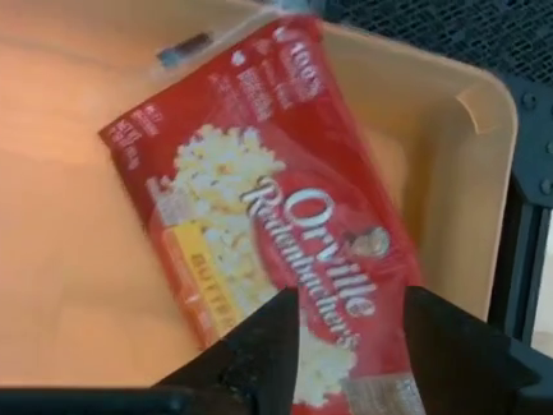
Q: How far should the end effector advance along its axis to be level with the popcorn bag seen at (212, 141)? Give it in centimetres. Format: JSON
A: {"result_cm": 6.8}
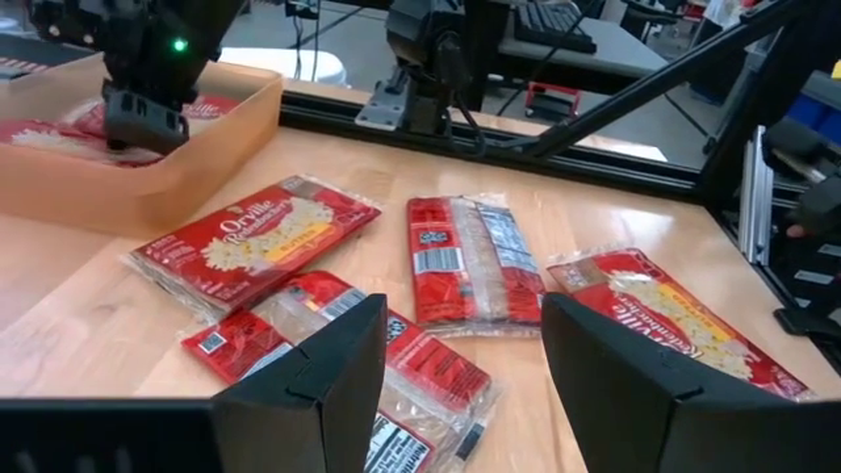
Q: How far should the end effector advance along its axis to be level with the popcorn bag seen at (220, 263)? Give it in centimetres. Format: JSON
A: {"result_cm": 17.8}
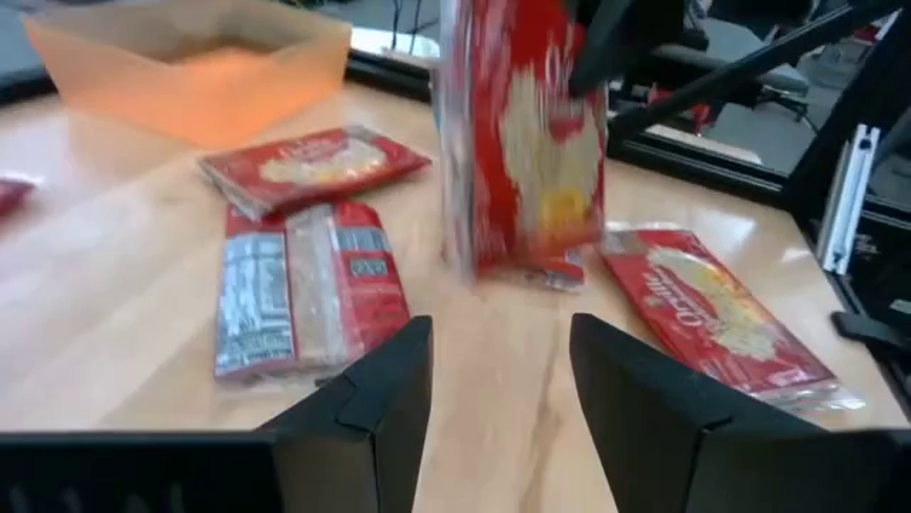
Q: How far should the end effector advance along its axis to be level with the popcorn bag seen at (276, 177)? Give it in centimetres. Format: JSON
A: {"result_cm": 25.6}
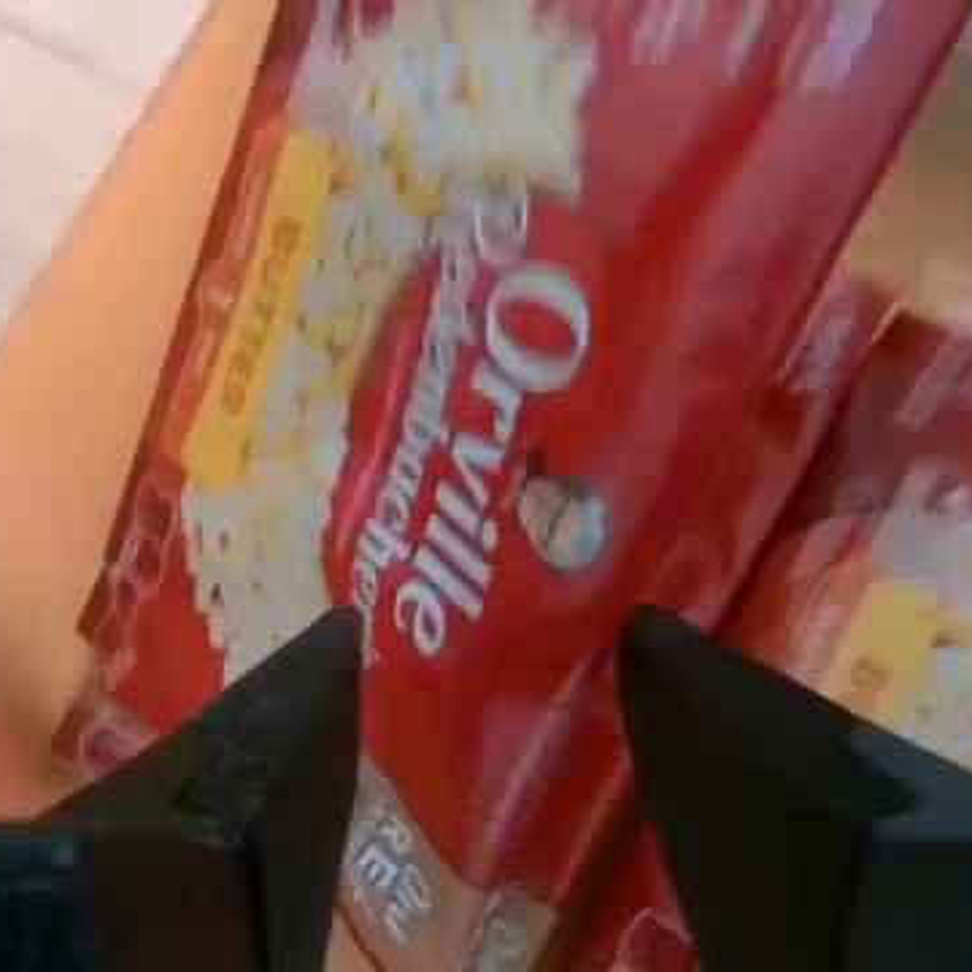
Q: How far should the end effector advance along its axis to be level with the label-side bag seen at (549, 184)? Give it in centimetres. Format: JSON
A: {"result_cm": 1.4}
